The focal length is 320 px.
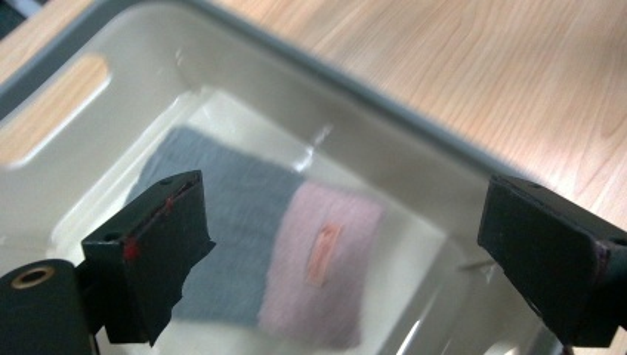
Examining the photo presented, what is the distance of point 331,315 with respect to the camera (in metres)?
0.188

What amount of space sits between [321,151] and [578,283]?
17.3 cm

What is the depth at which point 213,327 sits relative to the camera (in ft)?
0.640

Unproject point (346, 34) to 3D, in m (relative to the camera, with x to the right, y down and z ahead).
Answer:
(0.028, -0.119, 0.267)

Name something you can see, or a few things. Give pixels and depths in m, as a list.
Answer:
- glove [255,250]: 0.201 m

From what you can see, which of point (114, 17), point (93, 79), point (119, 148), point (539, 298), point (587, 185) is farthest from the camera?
point (93, 79)

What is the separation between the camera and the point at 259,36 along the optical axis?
0.163 m

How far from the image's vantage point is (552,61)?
0.241 metres

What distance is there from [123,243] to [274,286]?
14.5 centimetres

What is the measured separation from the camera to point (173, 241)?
3.02 inches

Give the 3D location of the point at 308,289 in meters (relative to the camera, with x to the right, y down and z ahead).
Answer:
(-0.003, 0.066, 0.192)

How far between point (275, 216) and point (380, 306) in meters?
0.085

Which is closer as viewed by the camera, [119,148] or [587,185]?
[587,185]

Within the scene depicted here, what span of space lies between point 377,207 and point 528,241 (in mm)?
133

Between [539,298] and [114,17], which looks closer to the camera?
[539,298]

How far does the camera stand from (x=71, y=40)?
174 mm

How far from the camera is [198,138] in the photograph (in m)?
0.214

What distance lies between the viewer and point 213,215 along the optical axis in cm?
20.4
